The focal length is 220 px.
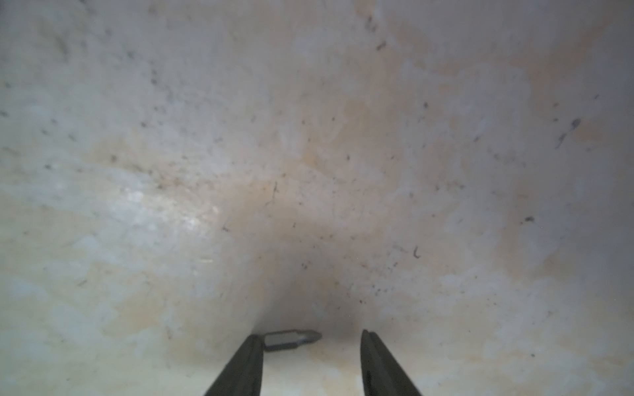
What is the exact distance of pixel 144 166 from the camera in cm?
6.5

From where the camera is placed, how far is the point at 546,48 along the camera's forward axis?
7.2 centimetres

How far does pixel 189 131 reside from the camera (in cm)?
6.4

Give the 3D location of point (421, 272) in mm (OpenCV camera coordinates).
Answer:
(45, 25, 93)

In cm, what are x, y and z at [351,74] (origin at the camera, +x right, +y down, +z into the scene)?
(1.1, -3.7, 6.6)

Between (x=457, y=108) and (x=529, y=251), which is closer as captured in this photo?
(x=457, y=108)

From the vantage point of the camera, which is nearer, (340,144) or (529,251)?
(340,144)

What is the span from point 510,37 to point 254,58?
7.9cm

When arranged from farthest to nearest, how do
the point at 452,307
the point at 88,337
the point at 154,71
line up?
the point at 452,307
the point at 88,337
the point at 154,71

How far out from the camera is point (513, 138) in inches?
3.15

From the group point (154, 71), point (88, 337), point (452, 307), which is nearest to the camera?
point (154, 71)

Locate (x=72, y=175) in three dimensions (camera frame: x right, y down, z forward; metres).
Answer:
(-0.069, -0.008, 0.063)

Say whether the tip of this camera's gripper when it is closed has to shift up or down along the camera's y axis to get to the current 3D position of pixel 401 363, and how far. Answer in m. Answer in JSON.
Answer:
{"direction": "down", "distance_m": 0.021}

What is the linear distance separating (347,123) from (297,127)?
1.6 centimetres

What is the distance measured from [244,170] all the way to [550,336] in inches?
6.97

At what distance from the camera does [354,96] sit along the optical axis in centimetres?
6.8

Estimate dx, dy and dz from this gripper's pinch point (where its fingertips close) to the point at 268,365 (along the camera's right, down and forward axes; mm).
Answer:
(-24, 13, 2)

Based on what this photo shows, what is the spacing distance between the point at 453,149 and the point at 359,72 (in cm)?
4.2

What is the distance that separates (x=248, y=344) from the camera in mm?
84

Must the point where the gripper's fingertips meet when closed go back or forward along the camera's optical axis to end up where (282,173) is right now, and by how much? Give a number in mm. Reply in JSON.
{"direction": "back", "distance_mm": 23}

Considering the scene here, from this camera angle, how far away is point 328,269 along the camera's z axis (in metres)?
0.09

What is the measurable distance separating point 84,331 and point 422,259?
129 mm

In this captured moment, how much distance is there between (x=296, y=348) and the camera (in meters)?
0.09

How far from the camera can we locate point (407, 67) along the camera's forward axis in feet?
0.22

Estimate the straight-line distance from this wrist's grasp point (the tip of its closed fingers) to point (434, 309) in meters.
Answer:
0.05

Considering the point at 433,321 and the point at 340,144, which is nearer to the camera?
the point at 340,144
